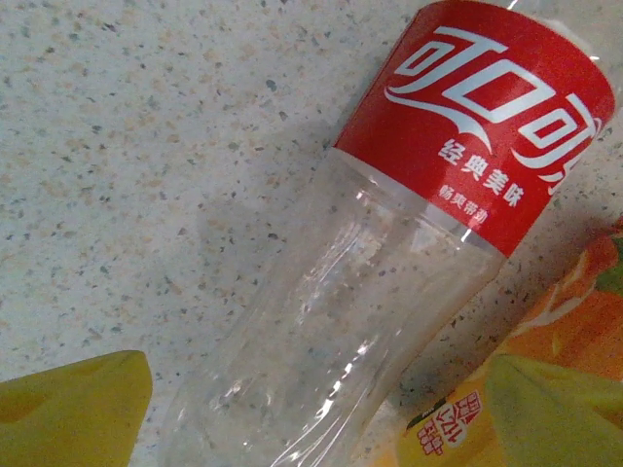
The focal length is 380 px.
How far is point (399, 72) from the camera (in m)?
0.097
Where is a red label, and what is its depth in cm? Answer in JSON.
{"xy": [483, 107], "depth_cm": 8.4}
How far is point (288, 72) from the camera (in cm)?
13.9
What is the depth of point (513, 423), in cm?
8.1
